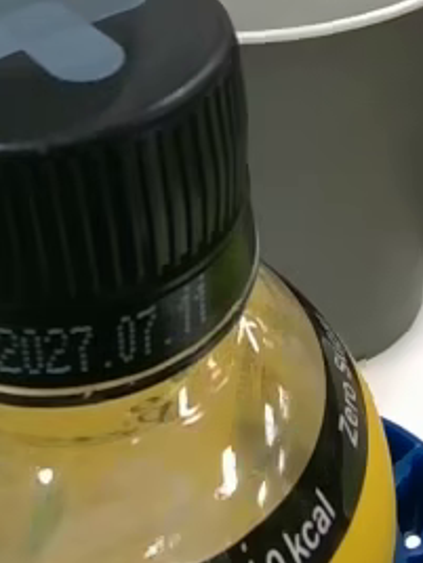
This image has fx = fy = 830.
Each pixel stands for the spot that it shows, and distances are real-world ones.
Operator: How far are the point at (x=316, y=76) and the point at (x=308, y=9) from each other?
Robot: approximately 7.6 inches
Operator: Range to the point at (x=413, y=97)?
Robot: approximately 14.9 inches
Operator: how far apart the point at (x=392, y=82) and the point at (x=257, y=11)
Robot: approximately 7.3 inches
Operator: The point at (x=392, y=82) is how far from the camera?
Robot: approximately 14.3 inches
